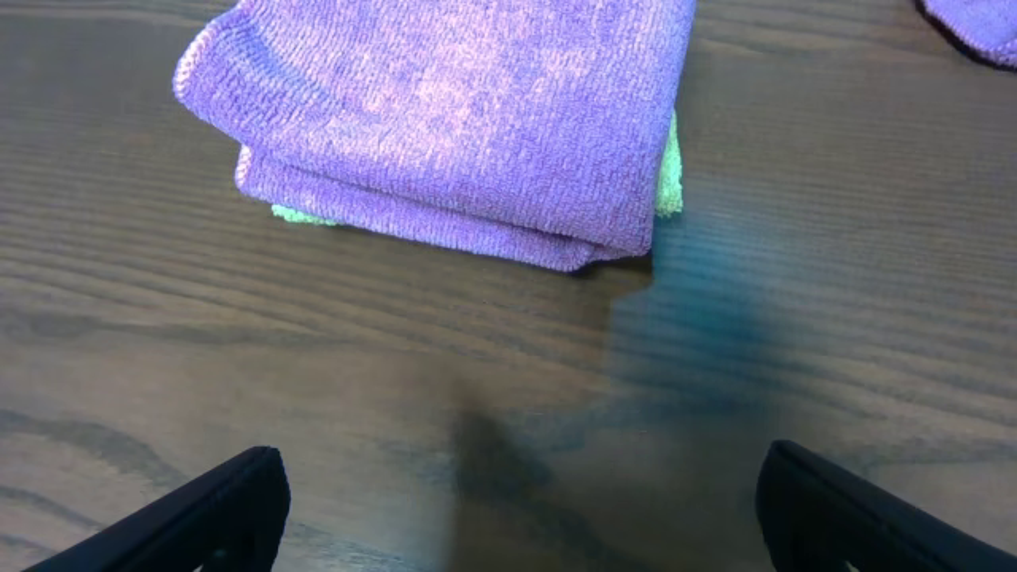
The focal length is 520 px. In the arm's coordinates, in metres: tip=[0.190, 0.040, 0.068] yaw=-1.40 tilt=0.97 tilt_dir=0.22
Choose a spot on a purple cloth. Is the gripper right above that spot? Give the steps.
Purple cloth: pixel (450, 124)
Going straight down, the gripper lands at: (524, 514)
Offset right in the image ≈ -0.018 m
Offset up in the image ≈ 0.097 m
Image right, in the arm's axes = (cos(yaw), sin(yaw)) = (cos(-1.40), sin(-1.40)) = (0.170, -0.985)
Image up, in the arm's axes = (-sin(yaw), cos(yaw)) = (0.985, 0.170)
Move = offset right × image right + offset up × image up = -0.018 × (0.170, -0.985) + 0.097 × (0.985, 0.170) = (0.092, 0.034) m
Target = tip + move = (0.190, 0.040) + (0.092, 0.034) = (0.282, 0.074) m
Length of the move = √(0.092² + 0.034²) = 0.098 m
Lined up (within 0.02 m)? 0.098 ≥ 0.02, so no
